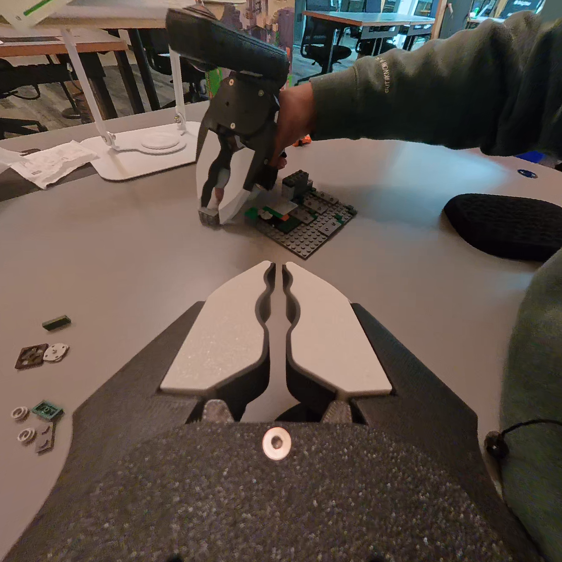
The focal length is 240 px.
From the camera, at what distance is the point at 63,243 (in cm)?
25.8

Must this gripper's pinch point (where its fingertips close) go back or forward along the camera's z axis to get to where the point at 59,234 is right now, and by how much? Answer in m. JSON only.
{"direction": "forward", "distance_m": 0.122}

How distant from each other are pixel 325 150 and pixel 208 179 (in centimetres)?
28.6

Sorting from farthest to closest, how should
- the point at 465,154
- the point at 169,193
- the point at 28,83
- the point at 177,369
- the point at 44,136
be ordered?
the point at 28,83 → the point at 465,154 → the point at 44,136 → the point at 169,193 → the point at 177,369

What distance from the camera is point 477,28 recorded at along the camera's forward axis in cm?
23.4

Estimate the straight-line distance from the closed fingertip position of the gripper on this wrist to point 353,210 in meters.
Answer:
0.23

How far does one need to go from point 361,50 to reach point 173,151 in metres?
4.50

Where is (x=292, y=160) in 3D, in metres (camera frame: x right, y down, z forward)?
(0.020, -0.216, 0.424)

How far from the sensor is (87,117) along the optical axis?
1.99 m

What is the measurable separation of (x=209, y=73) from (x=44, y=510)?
2.363 ft

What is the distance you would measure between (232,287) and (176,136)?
1.466 ft

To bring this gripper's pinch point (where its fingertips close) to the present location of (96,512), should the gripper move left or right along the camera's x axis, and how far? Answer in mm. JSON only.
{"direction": "left", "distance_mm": 30}

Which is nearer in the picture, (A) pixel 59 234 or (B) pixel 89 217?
(A) pixel 59 234

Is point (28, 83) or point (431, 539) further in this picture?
point (28, 83)

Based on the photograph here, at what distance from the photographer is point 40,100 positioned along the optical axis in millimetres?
2374

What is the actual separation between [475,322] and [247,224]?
27.0 cm

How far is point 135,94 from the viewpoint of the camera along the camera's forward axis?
158.6 centimetres

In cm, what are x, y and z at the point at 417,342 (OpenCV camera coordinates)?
(12.4, 5.6, 21.5)

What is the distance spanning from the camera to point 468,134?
0.27 metres

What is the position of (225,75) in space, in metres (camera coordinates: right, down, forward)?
(-0.117, -0.434, 0.499)

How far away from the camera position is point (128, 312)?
0.21 m

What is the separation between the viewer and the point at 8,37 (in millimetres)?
1032

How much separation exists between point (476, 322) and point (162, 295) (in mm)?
308

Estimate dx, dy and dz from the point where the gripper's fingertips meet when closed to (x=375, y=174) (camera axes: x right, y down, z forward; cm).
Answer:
(16.7, -17.9, 27.2)

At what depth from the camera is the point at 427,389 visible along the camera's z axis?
0.07 m

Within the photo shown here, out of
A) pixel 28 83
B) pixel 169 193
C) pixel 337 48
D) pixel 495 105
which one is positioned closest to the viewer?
pixel 495 105

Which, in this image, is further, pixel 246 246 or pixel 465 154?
pixel 465 154
